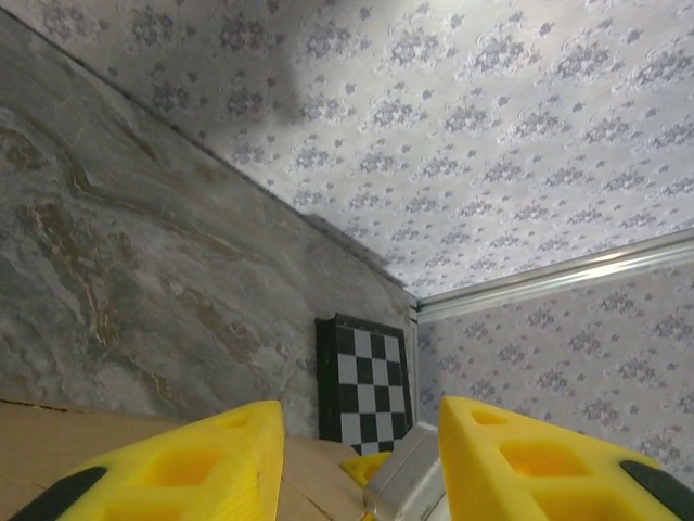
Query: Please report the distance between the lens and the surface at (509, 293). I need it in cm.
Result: Approximately 84.8 cm.
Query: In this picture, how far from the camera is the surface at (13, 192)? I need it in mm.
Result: Approximately 369 mm.
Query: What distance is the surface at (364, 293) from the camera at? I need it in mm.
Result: Roughly 760 mm.
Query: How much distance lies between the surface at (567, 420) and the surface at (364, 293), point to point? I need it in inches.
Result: Estimated: 15.8 in.
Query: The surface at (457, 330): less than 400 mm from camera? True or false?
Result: false
